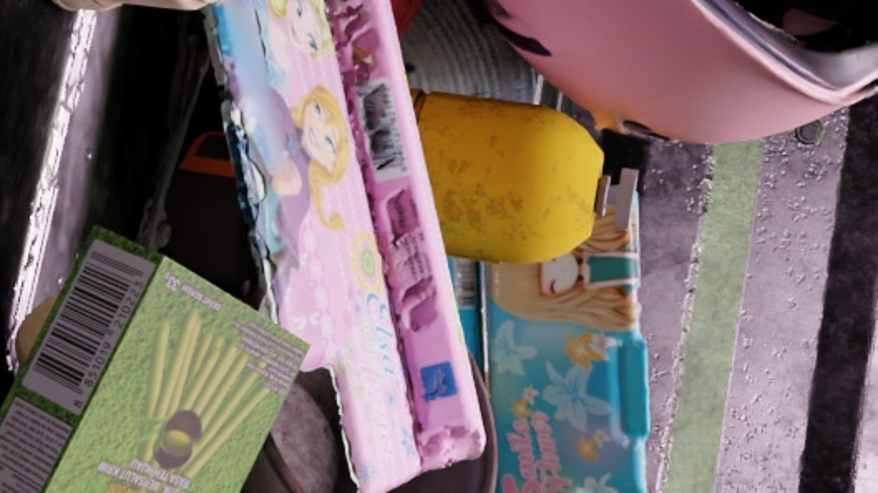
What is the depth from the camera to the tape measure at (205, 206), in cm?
58.1
